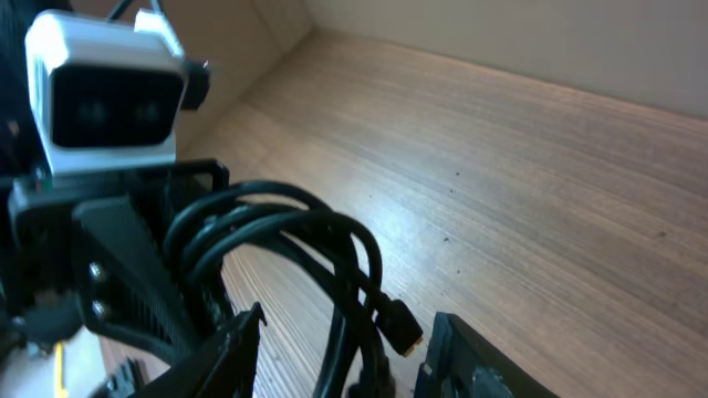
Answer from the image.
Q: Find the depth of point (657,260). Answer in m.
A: 0.354 meters
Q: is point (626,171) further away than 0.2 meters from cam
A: yep
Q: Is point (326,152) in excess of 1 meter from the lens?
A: nope
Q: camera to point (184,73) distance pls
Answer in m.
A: 0.137 meters
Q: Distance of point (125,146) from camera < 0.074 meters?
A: nope
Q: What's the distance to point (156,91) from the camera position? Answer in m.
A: 0.136 meters
